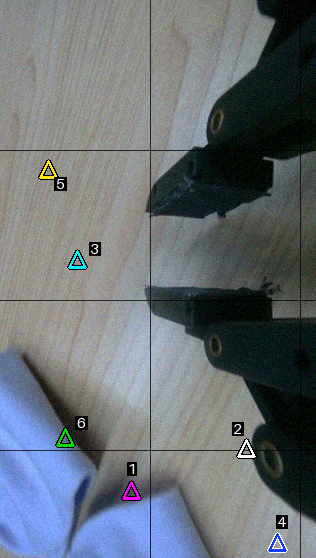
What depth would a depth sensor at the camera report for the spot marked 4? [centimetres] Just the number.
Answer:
10.3
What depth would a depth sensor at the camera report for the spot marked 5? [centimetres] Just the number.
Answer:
16.3
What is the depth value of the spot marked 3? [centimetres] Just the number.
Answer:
15.1
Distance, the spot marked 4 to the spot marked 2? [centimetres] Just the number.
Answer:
3.3
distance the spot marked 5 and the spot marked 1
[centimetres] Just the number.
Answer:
17.1
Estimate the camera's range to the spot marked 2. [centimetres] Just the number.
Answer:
10.9
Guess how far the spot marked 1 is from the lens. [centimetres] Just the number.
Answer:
13.2
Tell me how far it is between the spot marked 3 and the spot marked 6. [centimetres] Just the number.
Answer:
8.5
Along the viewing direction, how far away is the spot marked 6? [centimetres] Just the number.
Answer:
12.8
